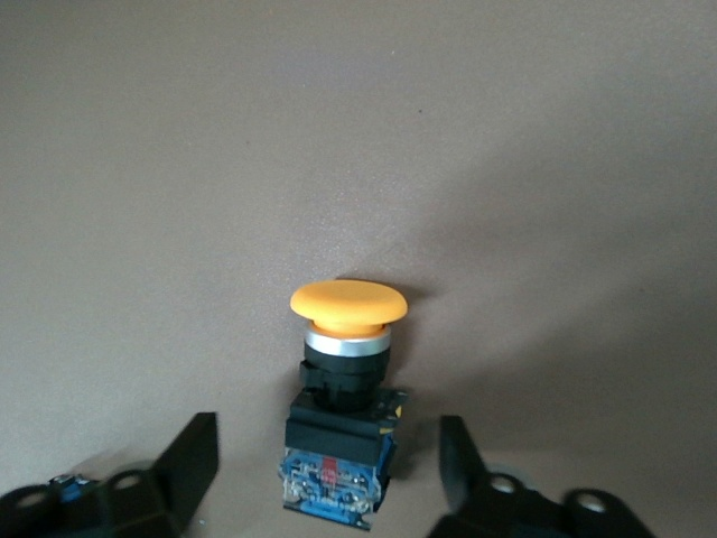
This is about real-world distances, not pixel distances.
What's the as-the-crow-flies distance from point column 584, row 220 to point column 213, row 146? A rough figure will do. Write numbers in words.
fourteen centimetres
If I'm looking through this camera, how far away is point column 584, row 220? A rough figure will do. Write numbers in words.
fourteen centimetres
Which one is less deep in the scene, point column 324, row 216 or point column 96, row 411?
point column 324, row 216
Point column 227, row 214 is how far from the camera? A rough figure will do. Write numbers in words.
eighteen centimetres
